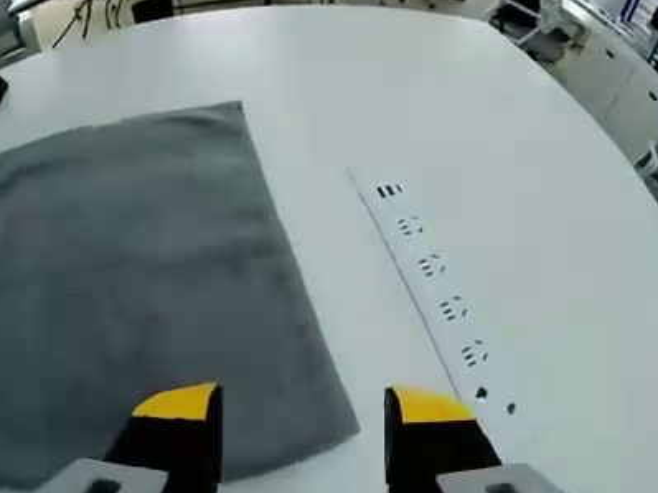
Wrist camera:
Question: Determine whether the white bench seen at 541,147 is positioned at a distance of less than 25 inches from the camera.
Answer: Yes.

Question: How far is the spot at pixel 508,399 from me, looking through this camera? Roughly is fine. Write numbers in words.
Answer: Nine inches.

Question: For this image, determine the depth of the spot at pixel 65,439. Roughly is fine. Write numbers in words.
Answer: Six inches.

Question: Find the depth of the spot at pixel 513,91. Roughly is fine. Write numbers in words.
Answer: Twenty inches.

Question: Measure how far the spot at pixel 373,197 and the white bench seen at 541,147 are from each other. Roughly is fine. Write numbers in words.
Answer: Twelve inches.

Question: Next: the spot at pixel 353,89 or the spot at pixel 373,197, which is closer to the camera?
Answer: The spot at pixel 373,197.

